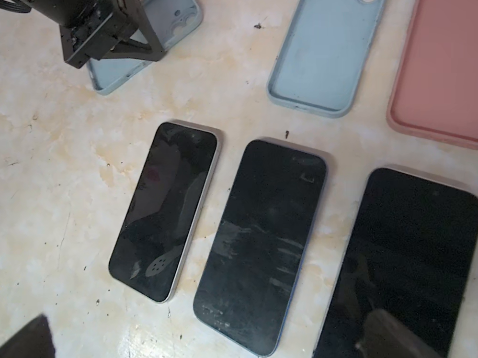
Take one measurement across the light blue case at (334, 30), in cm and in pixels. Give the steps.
Real size ≈ 7.6 cm
Opposite edges: (293, 17), (371, 42)
Size in the image = √((371 − 293)² + (42 − 17)²) = 82 px
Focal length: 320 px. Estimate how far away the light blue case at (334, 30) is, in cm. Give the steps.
Distance from the camera = focal length × real size / size in the image = 320 × 7.6 / 82 = 29.7 cm
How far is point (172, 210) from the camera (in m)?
0.294
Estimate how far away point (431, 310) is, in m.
0.203
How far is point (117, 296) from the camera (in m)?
0.297
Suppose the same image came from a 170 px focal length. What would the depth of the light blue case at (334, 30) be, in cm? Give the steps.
Distance from the camera = focal length × real size / size in the image = 170 × 7.6 / 82 = 15.8 cm
